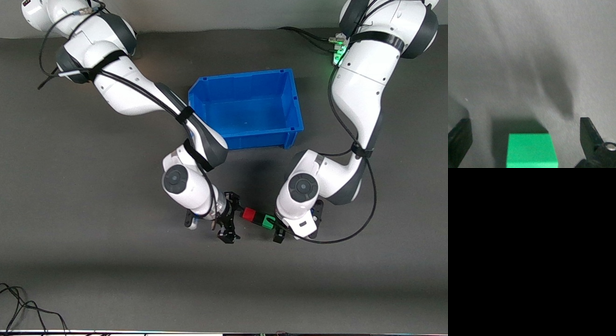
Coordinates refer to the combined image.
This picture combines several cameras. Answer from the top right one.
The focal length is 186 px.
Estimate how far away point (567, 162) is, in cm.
17.0
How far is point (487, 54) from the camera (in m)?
0.144
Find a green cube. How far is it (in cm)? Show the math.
Location: (530, 152)
Edges: (507, 152), (555, 152)
Size in pixels = 555 − 507 = 48 px
Physical size ≈ 3.5 cm
Depth = focal length × physical size ÷ size in pixels = 186 × 3.5 ÷ 48 = 13.6 cm
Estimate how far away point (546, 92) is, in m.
0.156
